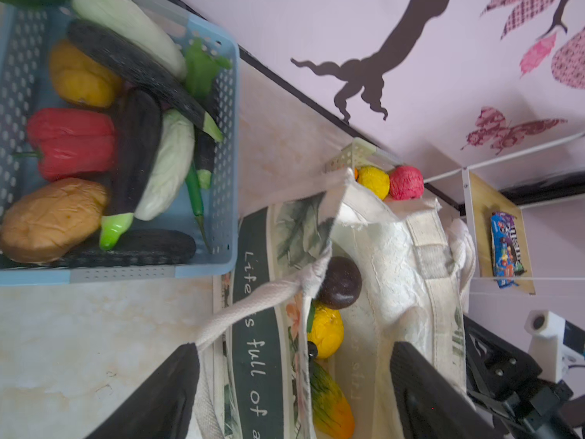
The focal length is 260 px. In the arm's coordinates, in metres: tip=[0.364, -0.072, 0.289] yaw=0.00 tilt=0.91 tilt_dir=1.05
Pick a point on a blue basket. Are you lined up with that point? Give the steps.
Blue basket: pixel (2, 178)
Where the gripper would land, going straight down: (163, 316)
Offset right in the image: about -0.150 m
Offset up in the image: about 0.113 m
Image right, in the arm's axes = (cos(yaw), sin(yaw)) = (cos(0.00), sin(0.00)) = (1.000, 0.000)
Image up, in the arm's axes = (-sin(yaw), cos(yaw)) = (0.000, 1.000)
Move = offset right * image right + offset up * image up = -0.150 * (1.000, 0.000) + 0.113 * (0.000, 1.000) = (-0.150, 0.113) m
Target = tip + move = (0.364, -0.072) + (-0.150, 0.113) = (0.214, 0.041) m
Length of the move = sqrt((-0.150)^2 + 0.113^2) = 0.188 m
Lined up (within 0.02 m)? 0.188 >= 0.02, so no
